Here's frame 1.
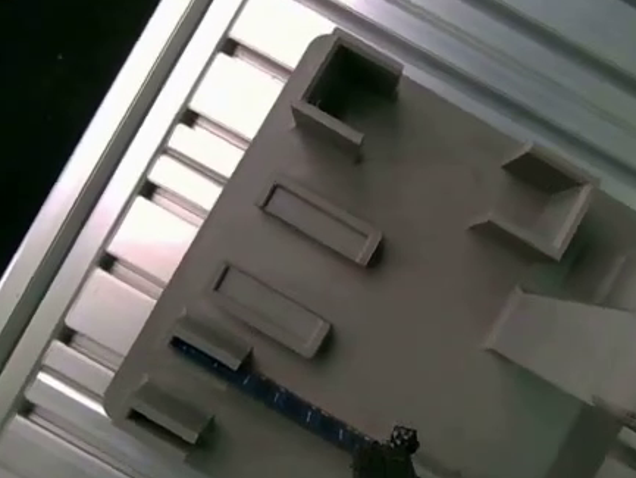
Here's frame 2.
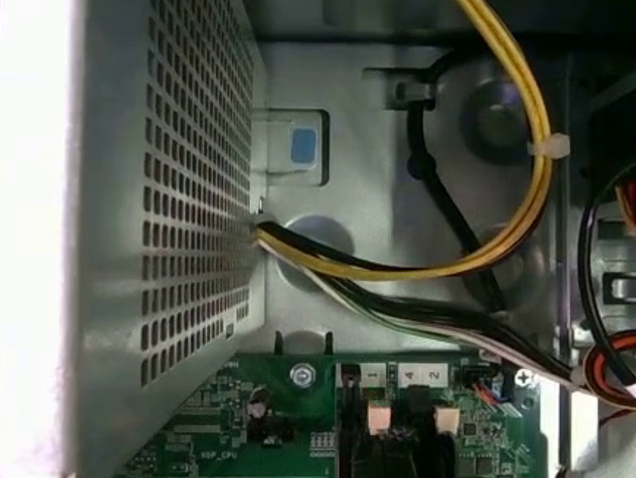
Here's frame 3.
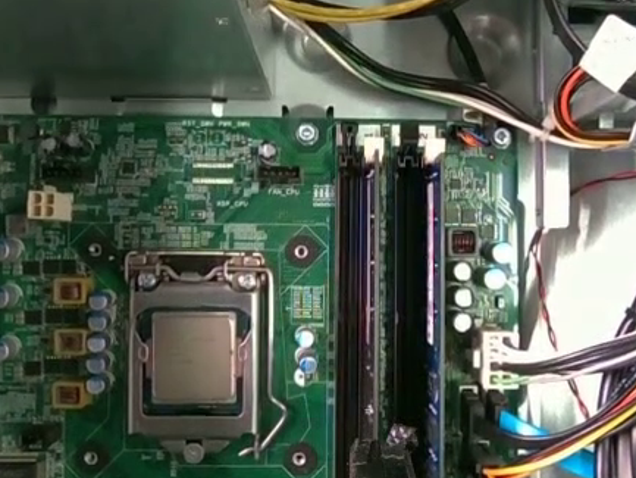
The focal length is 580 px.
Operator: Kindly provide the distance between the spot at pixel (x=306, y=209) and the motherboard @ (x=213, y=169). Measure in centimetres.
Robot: My estimate is 4 centimeters.
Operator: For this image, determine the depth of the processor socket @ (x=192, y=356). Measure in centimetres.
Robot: 21 centimeters from the camera.
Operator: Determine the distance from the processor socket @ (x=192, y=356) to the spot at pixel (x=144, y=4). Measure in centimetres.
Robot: Close to 12 centimeters.
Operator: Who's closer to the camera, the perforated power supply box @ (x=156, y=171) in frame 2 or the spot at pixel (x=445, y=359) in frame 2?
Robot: It's the perforated power supply box @ (x=156, y=171) in frame 2.
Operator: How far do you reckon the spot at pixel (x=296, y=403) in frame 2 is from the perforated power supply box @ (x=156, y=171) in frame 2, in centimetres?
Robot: Close to 13 centimeters.
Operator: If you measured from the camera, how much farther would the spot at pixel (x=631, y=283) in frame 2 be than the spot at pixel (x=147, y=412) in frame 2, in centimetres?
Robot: Approximately 12 centimeters.
